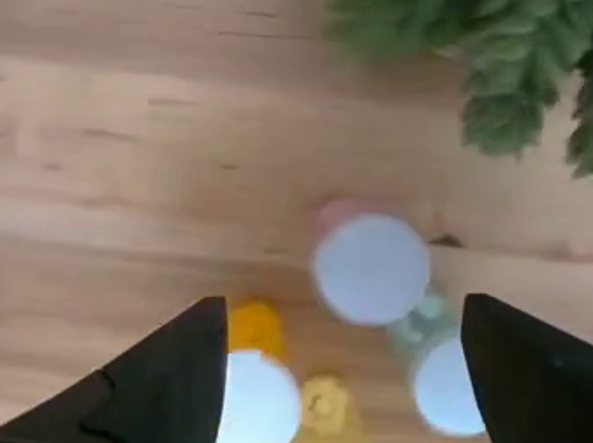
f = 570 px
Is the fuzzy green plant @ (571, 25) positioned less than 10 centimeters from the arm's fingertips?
Yes
